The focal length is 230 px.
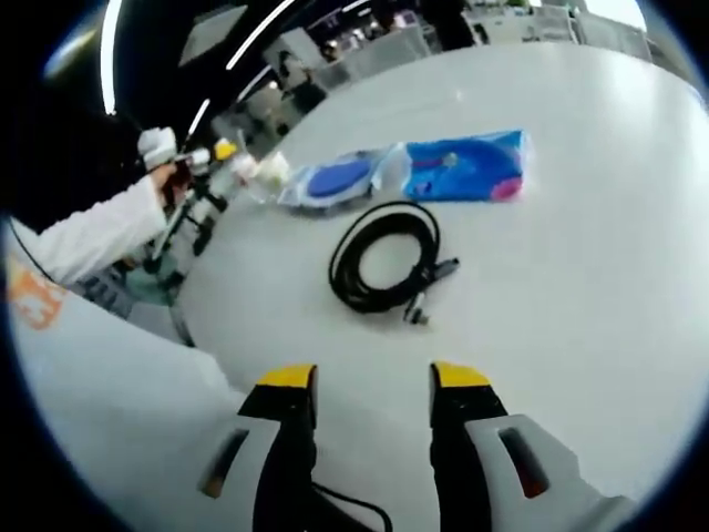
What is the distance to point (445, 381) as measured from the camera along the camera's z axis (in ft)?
0.268

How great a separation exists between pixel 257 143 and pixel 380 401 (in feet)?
16.529

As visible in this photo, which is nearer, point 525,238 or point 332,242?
point 525,238

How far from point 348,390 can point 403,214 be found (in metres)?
0.166

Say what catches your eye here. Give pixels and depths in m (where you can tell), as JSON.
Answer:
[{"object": "bagged blue disc", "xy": [332, 178], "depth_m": 0.332}, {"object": "blue packet", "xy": [465, 166], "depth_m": 0.216}, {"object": "cable coil", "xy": [383, 261]}, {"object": "white sleeve", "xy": [100, 227]}]

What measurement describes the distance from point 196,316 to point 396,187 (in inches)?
18.39

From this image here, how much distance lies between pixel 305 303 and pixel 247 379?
0.121 m

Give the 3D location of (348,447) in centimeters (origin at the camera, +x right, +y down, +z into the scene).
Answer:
(-1.4, 14.0, 13.3)

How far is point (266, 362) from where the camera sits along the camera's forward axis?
22.1cm

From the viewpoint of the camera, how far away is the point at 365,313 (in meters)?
0.181

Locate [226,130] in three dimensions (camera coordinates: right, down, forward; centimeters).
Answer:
(-280.2, -255.7, 352.2)

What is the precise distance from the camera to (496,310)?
5.57 inches

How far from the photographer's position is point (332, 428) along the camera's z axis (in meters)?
0.148

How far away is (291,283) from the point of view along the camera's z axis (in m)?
0.271

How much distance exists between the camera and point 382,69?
2.798 ft

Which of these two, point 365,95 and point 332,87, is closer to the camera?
point 365,95

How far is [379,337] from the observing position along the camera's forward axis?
0.580 ft

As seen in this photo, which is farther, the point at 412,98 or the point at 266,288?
the point at 412,98
